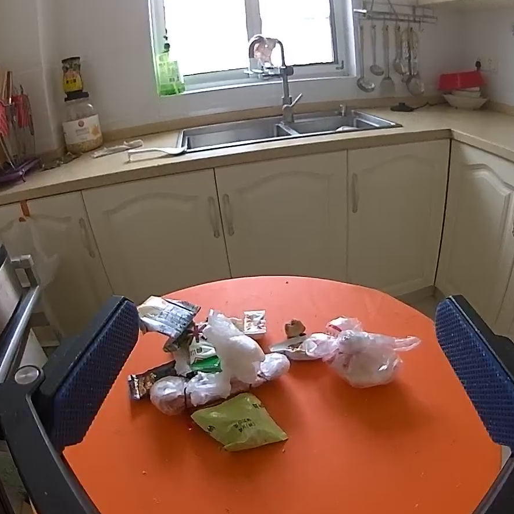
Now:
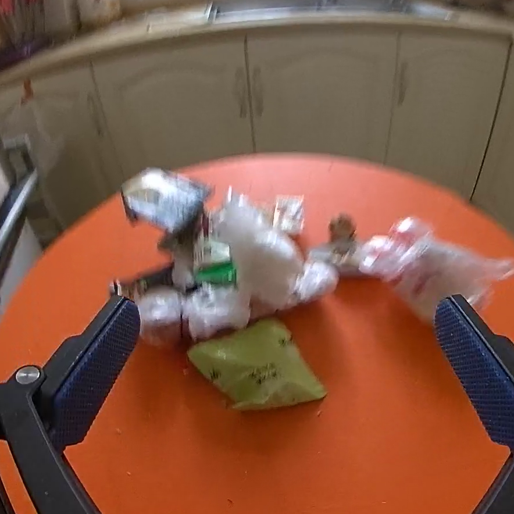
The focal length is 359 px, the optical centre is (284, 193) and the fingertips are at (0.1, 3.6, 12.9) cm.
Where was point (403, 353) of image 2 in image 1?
[342, 408]
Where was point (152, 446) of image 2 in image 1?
[170, 479]
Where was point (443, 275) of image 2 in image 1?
[362, 353]
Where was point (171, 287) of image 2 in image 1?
[175, 376]
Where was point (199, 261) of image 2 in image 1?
[193, 356]
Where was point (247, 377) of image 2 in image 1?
[232, 427]
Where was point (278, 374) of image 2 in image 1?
[253, 424]
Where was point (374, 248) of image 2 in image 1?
[315, 340]
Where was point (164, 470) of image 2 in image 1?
[180, 493]
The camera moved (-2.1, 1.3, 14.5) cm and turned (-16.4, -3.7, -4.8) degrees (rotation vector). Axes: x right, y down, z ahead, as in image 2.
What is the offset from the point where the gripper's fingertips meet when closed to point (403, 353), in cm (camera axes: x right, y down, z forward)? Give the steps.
Match in image 1: (342, 408)
Lens distortion: too large to triangulate
Depth by eye ≈ 25.3 cm
Right of the camera ≈ 9.4 cm
Down from the camera ≈ 12.7 cm
Offset = (right, down, depth) − fingertips = (9.4, 12.7, 25.3) − (0.1, 3.6, 12.9) = (9.3, 9.1, 12.4) cm
Is that point where the fingertips would close? no
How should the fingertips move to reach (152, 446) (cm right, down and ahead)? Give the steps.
Match in image 1: (170, 479)
Lens distortion: too large to triangulate
Depth by eye ≈ 19.9 cm
Right of the camera ≈ -9.5 cm
Down from the camera ≈ 18.3 cm
Offset = (right, down, depth) − fingertips = (-9.5, 18.3, 19.9) − (0.1, 3.6, 12.9) = (-9.6, 14.7, 7.0) cm
Is that point where the fingertips would close? no
